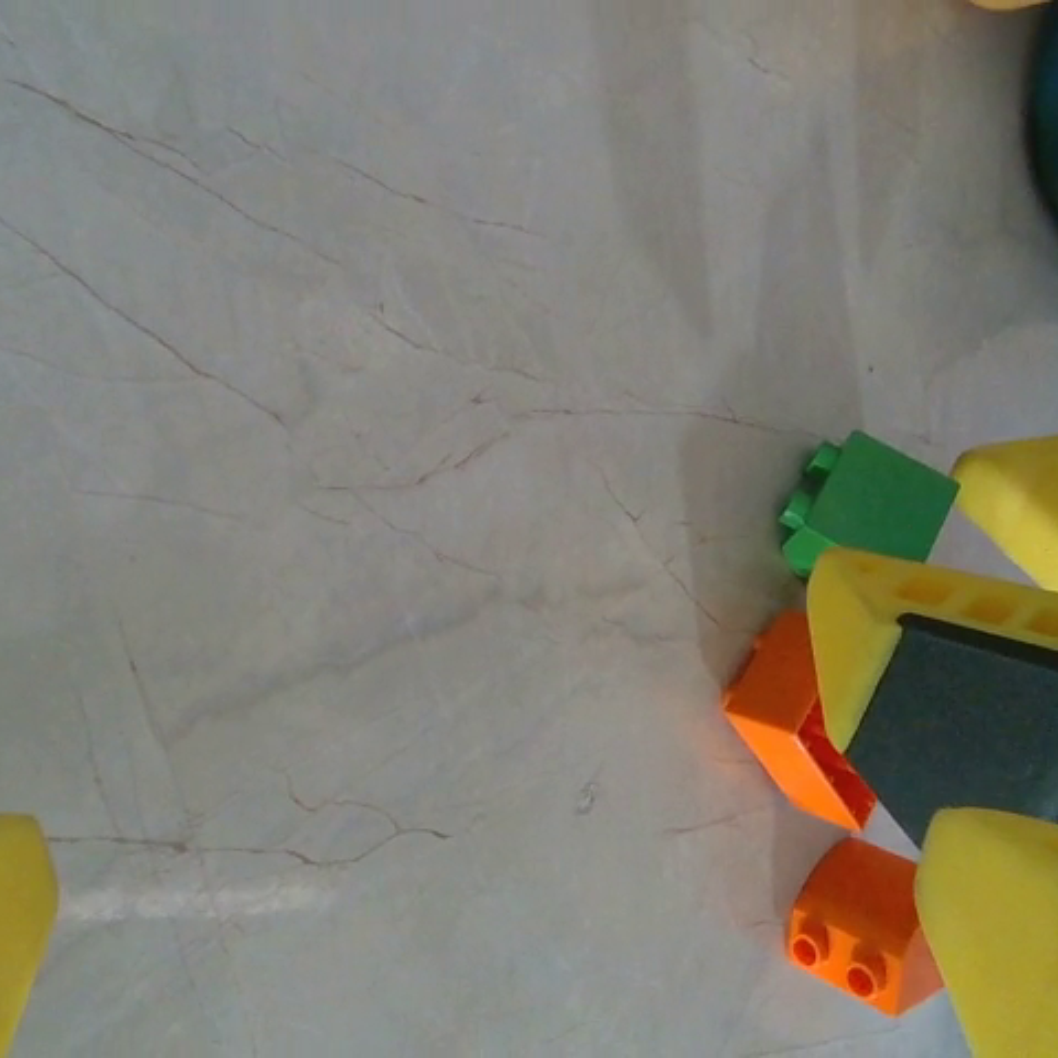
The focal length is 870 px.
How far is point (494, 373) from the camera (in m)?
0.159
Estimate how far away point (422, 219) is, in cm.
14.6
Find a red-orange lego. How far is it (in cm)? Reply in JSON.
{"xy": [770, 704], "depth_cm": 20.2}
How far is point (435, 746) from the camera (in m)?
0.160
